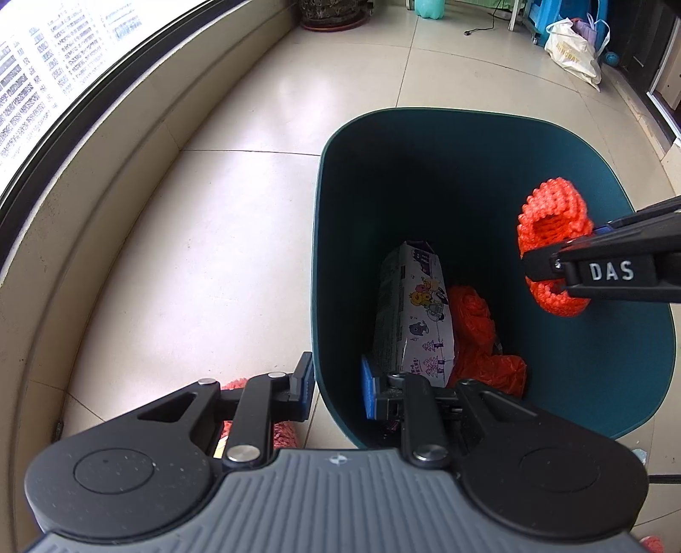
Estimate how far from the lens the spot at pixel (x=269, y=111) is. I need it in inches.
about 24.4 in
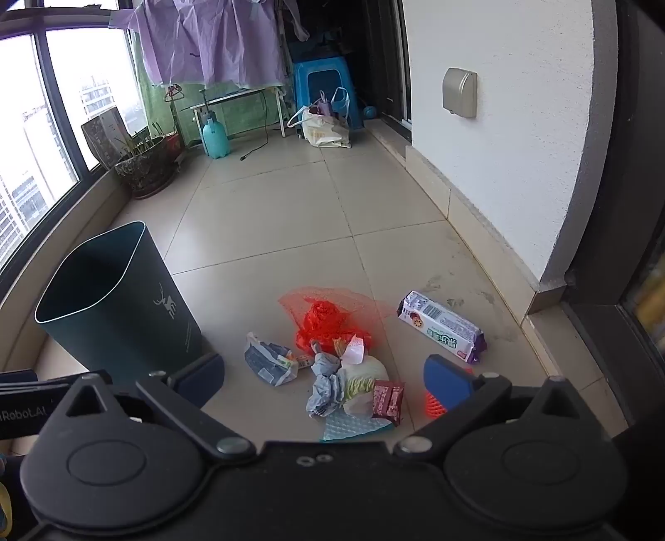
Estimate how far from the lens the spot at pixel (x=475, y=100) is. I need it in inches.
about 20.0 in
